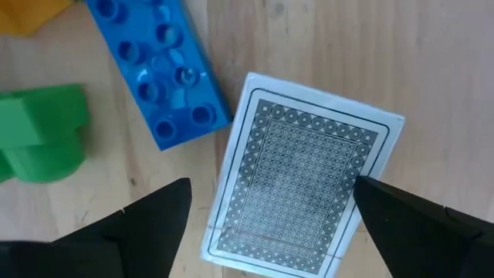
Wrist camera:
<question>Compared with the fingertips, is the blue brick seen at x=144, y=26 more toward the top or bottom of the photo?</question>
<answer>top</answer>
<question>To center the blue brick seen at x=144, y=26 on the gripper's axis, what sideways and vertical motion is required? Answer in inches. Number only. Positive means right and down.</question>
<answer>(-2.1, -2.6)</answer>
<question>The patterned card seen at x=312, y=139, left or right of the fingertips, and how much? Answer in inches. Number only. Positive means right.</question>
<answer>0.6</answer>
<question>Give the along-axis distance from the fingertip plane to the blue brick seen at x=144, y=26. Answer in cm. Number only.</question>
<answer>1.4</answer>
